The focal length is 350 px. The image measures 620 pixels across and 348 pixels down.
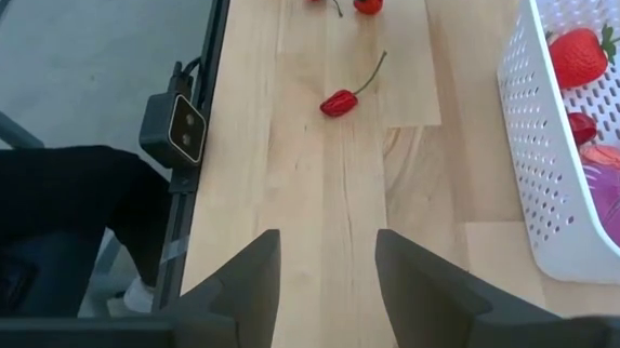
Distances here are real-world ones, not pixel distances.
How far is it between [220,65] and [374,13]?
155 millimetres

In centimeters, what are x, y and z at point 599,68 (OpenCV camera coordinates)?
(19.4, -7.0, 23.9)

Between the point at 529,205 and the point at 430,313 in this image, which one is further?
the point at 529,205

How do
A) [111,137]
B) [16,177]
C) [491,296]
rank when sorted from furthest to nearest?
[111,137]
[16,177]
[491,296]

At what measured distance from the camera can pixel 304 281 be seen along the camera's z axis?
0.24 meters

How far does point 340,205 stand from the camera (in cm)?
26.0

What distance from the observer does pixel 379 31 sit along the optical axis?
0.32m

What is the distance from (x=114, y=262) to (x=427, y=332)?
1.21m

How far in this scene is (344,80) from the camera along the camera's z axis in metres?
0.31

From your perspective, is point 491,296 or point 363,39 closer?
point 491,296

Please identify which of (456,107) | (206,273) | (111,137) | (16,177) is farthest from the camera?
(111,137)

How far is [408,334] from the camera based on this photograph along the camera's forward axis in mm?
82

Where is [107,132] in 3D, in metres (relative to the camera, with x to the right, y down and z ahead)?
(-0.850, -0.175, 1.442)

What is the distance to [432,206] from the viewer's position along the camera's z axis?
24.9 centimetres

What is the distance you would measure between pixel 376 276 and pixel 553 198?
0.11 m

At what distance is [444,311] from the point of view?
2.62 inches

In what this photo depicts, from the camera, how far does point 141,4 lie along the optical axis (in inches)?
69.05

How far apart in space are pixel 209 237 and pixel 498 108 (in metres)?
0.24

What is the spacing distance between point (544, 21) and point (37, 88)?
6.686 ft

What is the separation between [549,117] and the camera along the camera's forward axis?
186mm

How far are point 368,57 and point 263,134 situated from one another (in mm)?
116

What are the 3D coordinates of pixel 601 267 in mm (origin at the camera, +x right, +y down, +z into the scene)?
(136, 44, 165)
